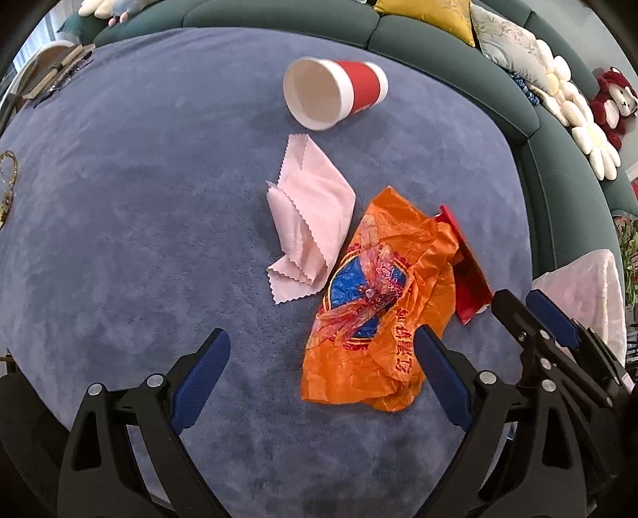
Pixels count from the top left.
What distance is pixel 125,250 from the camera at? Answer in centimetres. 14.1 centimetres
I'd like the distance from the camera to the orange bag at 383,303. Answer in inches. 6.0 inches
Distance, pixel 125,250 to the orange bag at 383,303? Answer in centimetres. 18.9 centimetres
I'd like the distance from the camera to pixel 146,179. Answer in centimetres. 16.1 centimetres
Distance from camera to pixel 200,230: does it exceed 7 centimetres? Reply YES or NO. YES
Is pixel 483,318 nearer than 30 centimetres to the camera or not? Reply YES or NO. YES
